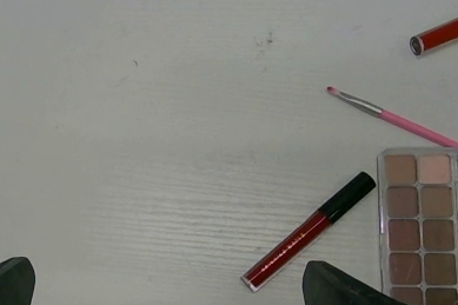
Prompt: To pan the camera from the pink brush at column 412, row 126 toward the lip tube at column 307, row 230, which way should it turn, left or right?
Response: left

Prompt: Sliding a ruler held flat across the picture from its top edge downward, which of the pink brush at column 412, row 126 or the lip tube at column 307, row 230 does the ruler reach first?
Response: the pink brush

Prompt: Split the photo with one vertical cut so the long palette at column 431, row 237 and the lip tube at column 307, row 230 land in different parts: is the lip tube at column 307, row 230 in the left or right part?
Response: left

